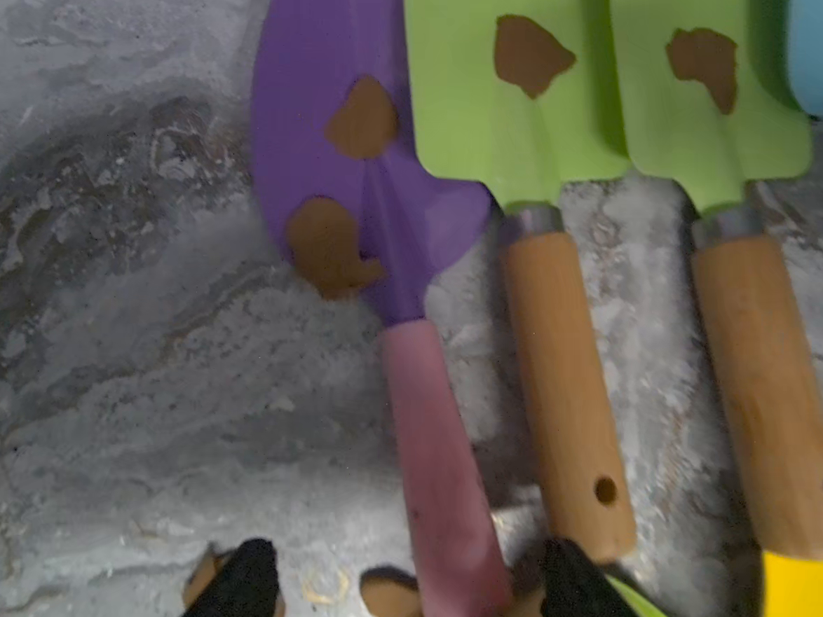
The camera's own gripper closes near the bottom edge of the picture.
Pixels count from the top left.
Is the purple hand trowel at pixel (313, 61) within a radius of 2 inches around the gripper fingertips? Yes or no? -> No.
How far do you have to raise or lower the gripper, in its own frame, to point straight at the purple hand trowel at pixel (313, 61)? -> Up by 3.4 inches.
